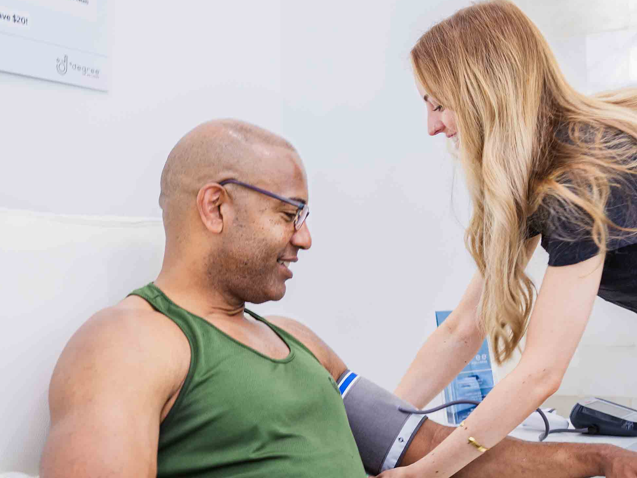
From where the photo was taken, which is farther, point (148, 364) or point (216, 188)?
point (216, 188)

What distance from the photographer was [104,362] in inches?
37.4

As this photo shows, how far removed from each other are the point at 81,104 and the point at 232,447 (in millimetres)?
859

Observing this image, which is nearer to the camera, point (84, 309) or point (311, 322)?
point (84, 309)

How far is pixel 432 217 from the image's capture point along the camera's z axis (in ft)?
7.94

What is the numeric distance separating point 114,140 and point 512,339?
94 cm

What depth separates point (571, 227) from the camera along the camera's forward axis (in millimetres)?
1246

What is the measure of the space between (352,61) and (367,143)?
0.88 ft

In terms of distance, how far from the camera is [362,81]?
239cm

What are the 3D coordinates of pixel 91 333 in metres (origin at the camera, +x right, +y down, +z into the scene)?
(-0.30, 0.13, 1.00)

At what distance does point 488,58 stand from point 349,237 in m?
1.07

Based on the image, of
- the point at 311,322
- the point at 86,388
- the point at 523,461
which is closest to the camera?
the point at 86,388

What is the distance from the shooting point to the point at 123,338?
99 cm

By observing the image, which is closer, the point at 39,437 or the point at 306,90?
the point at 39,437

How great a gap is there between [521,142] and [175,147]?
2.00ft

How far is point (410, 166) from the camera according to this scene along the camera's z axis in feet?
7.90

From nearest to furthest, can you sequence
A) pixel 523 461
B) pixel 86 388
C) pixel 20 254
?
pixel 86 388
pixel 20 254
pixel 523 461

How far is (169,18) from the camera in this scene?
6.04 feet

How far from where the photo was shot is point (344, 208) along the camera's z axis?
2.38 metres

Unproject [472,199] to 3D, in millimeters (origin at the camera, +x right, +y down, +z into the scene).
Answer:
(303, -77, 1461)

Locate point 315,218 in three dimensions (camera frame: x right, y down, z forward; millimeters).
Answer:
(-9, -64, 2365)

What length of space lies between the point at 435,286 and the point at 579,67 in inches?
33.2

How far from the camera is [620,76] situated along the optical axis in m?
2.33
